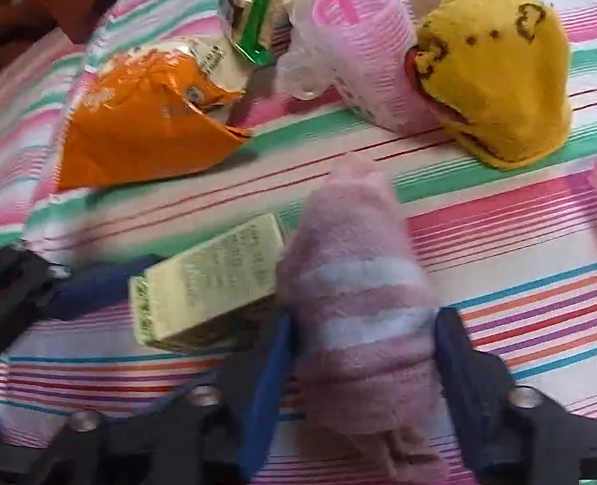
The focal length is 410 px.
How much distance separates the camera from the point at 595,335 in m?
0.116

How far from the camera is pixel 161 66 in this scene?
0.165 m

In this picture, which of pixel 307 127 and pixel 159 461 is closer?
pixel 159 461

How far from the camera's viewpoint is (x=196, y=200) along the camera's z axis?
7.94 inches

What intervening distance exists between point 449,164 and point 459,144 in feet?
0.034

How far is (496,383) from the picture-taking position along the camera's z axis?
0.081m

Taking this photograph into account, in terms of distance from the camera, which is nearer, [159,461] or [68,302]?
[159,461]

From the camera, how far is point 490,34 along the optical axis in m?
0.101

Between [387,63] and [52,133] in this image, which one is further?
[52,133]

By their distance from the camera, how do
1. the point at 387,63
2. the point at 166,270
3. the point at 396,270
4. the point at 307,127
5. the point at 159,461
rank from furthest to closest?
the point at 307,127
the point at 166,270
the point at 387,63
the point at 396,270
the point at 159,461

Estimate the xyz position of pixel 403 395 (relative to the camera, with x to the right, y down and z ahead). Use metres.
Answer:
(0.028, 0.043, 0.107)

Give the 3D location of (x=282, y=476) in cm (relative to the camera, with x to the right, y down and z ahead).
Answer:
(-0.9, 9.1, 14.3)

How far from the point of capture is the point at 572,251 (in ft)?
0.422

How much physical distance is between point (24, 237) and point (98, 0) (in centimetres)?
22.7

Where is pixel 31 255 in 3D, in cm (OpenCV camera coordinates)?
(-12.2, 0.9, 15.8)

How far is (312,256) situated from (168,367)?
10.4cm

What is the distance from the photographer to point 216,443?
0.074 metres

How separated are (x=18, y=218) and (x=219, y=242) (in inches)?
9.51

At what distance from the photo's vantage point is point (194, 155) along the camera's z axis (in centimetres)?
18.2

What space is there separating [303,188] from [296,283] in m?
0.074

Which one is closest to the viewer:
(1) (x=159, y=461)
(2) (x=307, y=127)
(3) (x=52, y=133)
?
(1) (x=159, y=461)

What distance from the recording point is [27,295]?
138 millimetres

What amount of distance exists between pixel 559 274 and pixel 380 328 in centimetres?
7.6
